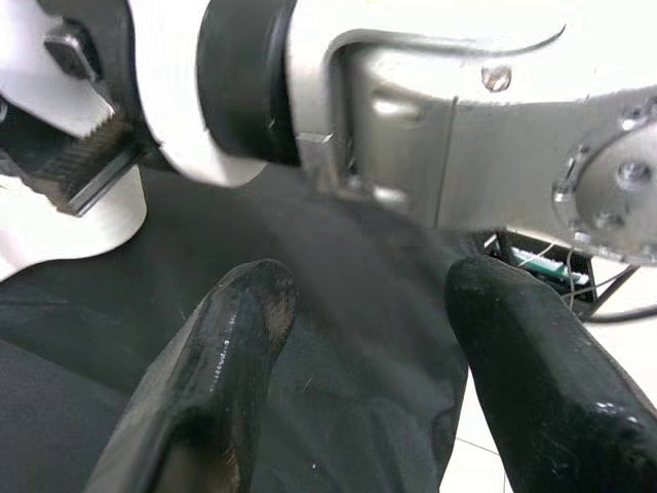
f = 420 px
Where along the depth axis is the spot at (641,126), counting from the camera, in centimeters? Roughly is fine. 7
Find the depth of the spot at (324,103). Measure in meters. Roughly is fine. 0.08
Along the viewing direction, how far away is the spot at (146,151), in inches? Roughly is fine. 4
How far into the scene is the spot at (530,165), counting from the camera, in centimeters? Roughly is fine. 8
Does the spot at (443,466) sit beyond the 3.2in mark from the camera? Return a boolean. True
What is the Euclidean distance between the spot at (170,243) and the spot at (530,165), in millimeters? 189
